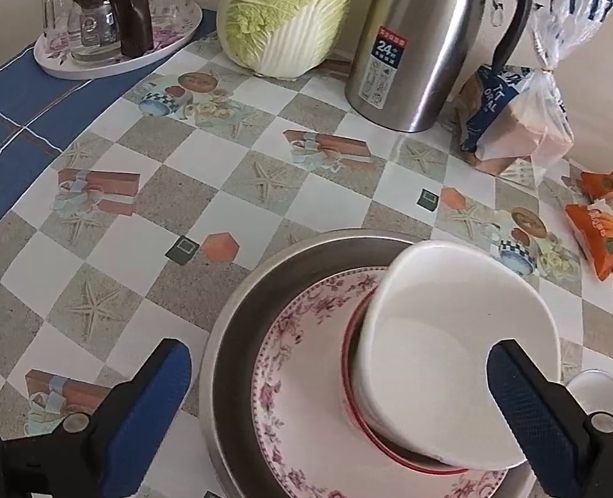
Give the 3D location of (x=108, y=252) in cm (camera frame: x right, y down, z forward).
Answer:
(-16.3, 0.4, 28.4)

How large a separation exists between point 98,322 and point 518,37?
1.476 feet

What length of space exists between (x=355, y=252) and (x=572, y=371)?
0.253m

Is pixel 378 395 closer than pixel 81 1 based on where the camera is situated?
Yes

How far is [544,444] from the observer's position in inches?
2.69

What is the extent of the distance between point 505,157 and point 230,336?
340 millimetres

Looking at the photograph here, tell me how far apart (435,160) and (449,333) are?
0.853 feet

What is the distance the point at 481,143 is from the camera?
369 millimetres

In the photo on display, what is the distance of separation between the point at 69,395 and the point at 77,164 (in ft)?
0.725

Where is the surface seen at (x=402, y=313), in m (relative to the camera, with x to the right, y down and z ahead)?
(0.052, 0.036, 0.202)

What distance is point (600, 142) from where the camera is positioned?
0.436 metres

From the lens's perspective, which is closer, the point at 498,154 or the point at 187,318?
the point at 187,318

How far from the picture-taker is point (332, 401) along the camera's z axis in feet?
0.739

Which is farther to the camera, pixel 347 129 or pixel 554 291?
pixel 347 129

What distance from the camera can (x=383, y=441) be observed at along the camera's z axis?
15.2 centimetres

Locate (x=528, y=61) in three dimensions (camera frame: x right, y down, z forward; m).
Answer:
(0.234, -0.201, 0.319)

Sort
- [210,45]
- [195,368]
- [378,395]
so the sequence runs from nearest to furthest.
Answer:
[378,395] < [195,368] < [210,45]

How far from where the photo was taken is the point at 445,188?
14.98 inches

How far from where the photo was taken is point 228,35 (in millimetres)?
370

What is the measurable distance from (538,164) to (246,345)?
1.200ft

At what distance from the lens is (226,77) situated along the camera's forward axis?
42.5 centimetres

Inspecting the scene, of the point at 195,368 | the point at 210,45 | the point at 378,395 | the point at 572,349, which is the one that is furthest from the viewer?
the point at 210,45

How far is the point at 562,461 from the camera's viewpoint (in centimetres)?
5.9
